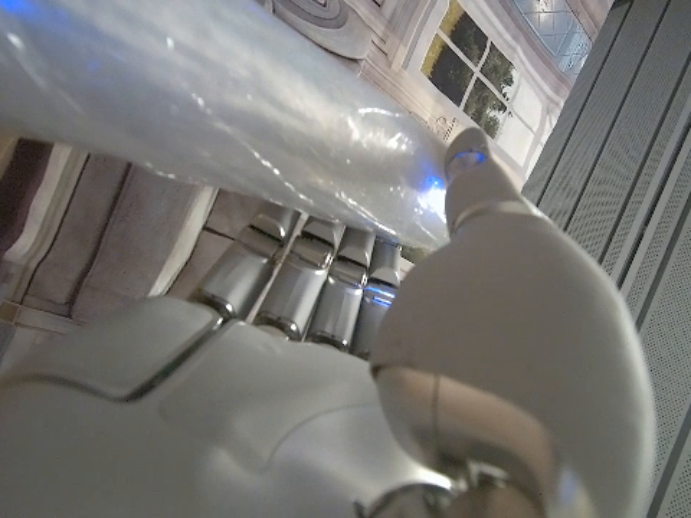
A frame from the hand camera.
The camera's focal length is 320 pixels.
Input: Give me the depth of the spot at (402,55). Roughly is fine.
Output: Approximately 25 inches.
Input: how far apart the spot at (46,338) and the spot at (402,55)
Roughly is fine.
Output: Approximately 29 inches.
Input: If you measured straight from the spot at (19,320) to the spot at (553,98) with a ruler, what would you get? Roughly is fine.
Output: Approximately 45 inches.
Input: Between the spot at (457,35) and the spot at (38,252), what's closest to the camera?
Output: The spot at (38,252).
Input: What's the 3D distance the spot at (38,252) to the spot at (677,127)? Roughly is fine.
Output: Approximately 79 inches.
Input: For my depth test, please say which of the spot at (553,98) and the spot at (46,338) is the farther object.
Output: The spot at (553,98).
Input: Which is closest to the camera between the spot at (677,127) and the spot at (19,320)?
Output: The spot at (19,320).
